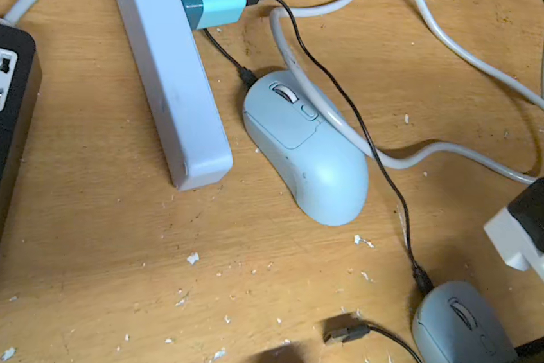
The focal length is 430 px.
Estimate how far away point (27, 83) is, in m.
0.22
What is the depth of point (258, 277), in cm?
27.1
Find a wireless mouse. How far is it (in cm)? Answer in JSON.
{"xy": [463, 341], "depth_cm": 27.8}
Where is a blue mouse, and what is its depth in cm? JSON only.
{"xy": [317, 162], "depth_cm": 27.2}
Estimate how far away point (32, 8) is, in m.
0.27
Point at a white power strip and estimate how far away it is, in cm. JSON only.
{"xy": [176, 89], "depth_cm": 23.8}
